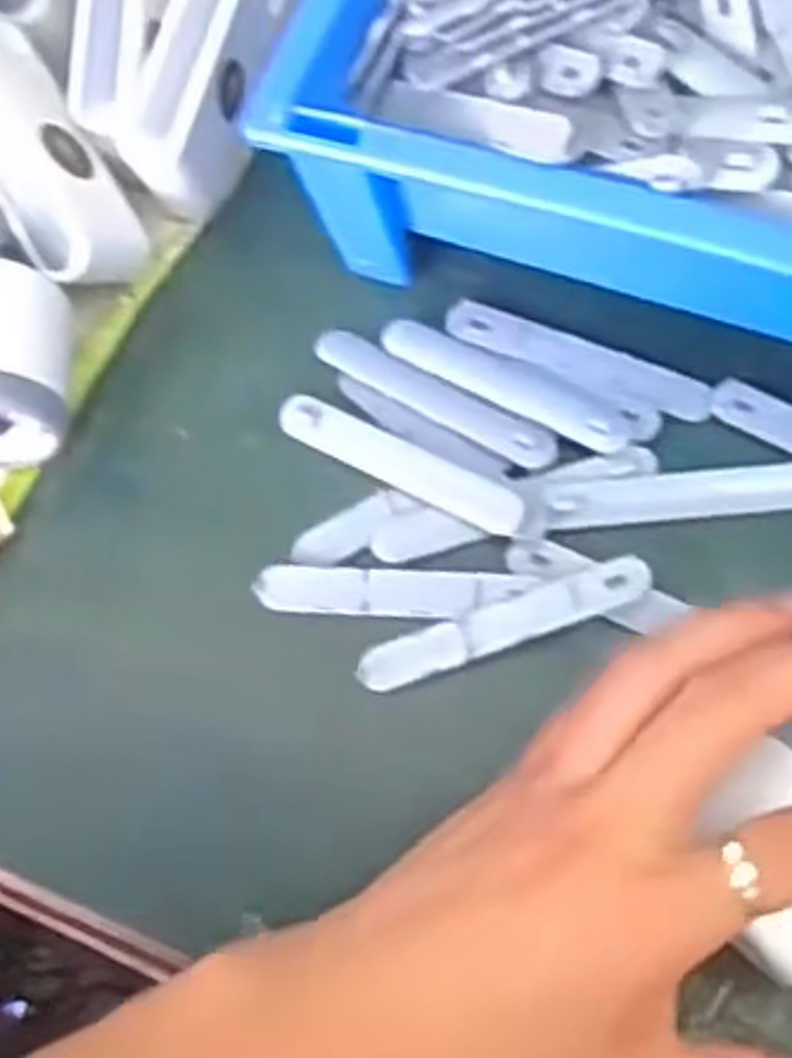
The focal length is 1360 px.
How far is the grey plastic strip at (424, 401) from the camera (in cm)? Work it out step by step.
Endpoints: (316, 339), (556, 461)
Physical size ~ 9.2 cm
Apparent size = sqrt((556 - 316)**2 + (461 - 339)**2) = 269 px
Distance from the camera = focal length * physical size / apparent size = 1360 * 9.2 / 269 = 46.5 cm
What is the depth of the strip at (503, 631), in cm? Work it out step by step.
Endpoints: (356, 676), (652, 570)
Physical size ~ 10.0 cm
Apparent size = sqrt((652 - 356)**2 + (676 - 570)**2) = 314 px
Distance from the camera = focal length * physical size / apparent size = 1360 * 10.0 / 314 = 43.3 cm
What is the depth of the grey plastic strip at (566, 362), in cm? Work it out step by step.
Endpoints: (446, 315), (711, 408)
Physical size ~ 9.6 cm
Apparent size = sqrt((711 - 446)**2 + (408 - 315)**2) = 281 px
Distance from the camera = focal length * physical size / apparent size = 1360 * 9.6 / 281 = 46.5 cm
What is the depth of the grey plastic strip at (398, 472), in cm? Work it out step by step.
Endpoints: (279, 414), (541, 530)
Physical size ~ 9.5 cm
Apparent size = sqrt((541 - 279)**2 + (530 - 414)**2) = 287 px
Distance from the camera = focal length * physical size / apparent size = 1360 * 9.5 / 287 = 45.0 cm
